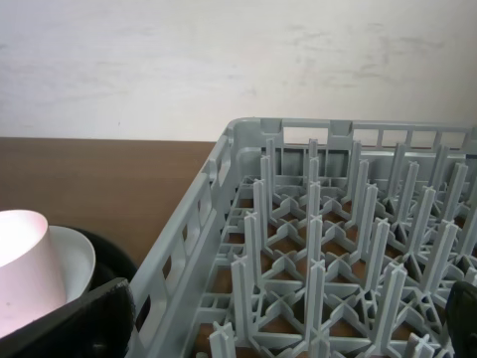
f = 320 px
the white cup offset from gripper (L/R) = Left: 8 inches
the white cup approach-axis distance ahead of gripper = 5 inches
